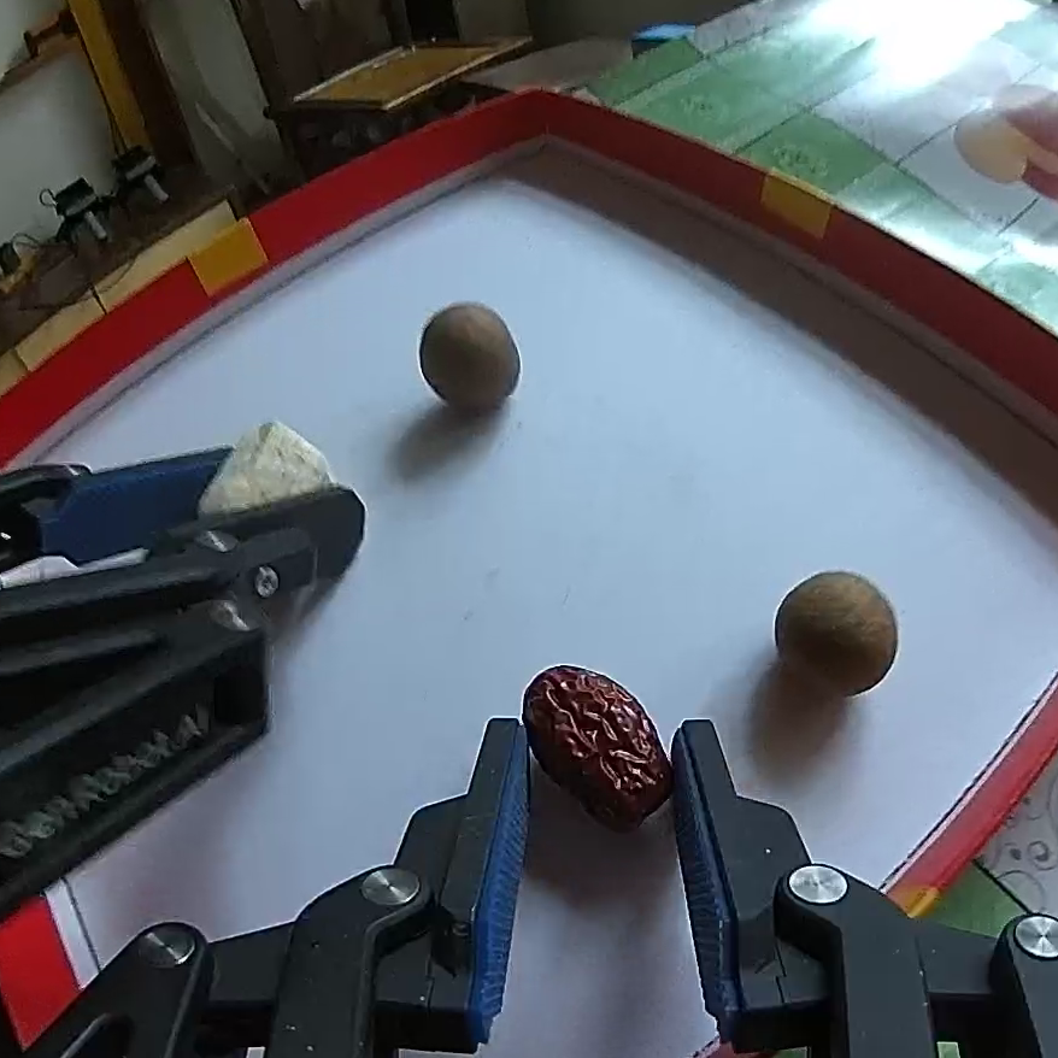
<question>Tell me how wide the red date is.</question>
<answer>0.019 m.</answer>
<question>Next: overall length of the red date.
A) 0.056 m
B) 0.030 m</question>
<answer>B) 0.030 m</answer>
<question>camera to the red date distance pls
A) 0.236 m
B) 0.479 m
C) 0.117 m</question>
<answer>C) 0.117 m</answer>
